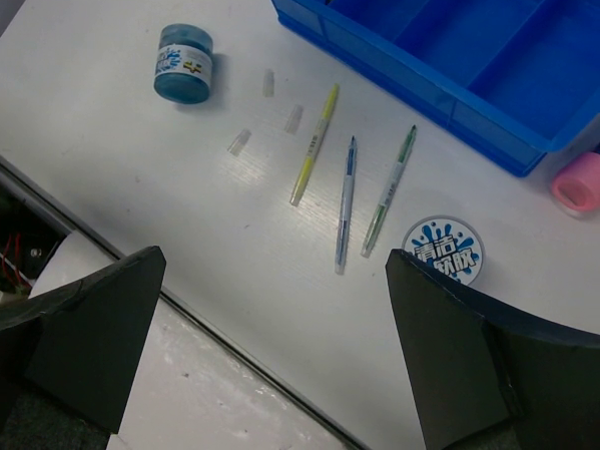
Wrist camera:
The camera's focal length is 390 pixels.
Please estimate how far the green pen at (405, 151) lies ahead of the gripper tips along its pointing axis. Give it in metres. No need to be exact. Answer: Approximately 0.22 meters.
What is the projected distance from the fingertips to the yellow pen at (323, 124) along the approach direction? Give it in metres. No need to be exact. Answer: Approximately 0.27 meters.
how far is the blue pen at (350, 174) away from the gripper tips
Give it in metres. No need to be exact. Answer: Approximately 0.28 meters.
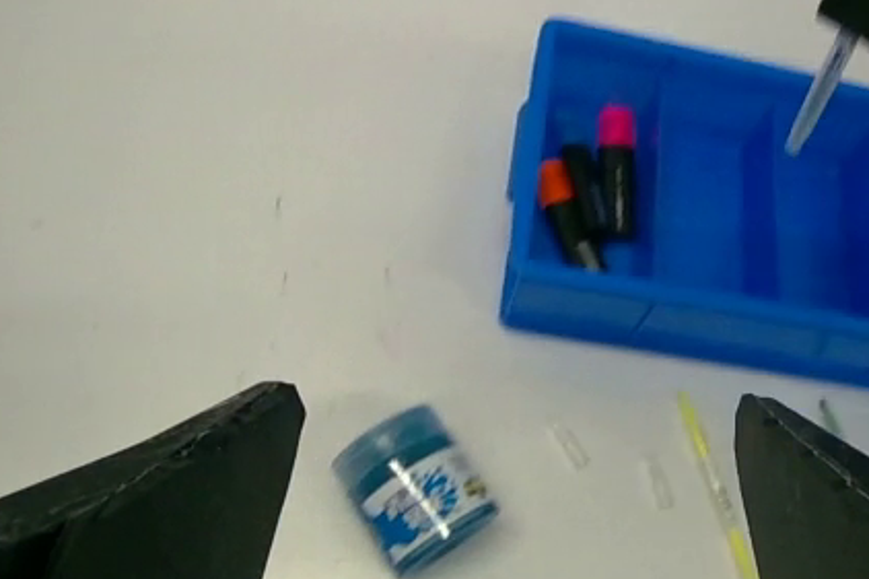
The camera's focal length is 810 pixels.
Please estimate how far the yellow pen at (690, 421) lies ahead of the gripper tips along its pointing axis. Give it in metres. No need to be exact. Answer: Approximately 0.20 meters.
What is the projected distance from the fingertips to the blue pen at (845, 36) along the approach direction? Give it in metres. No need to be exact. Answer: Approximately 0.25 meters.
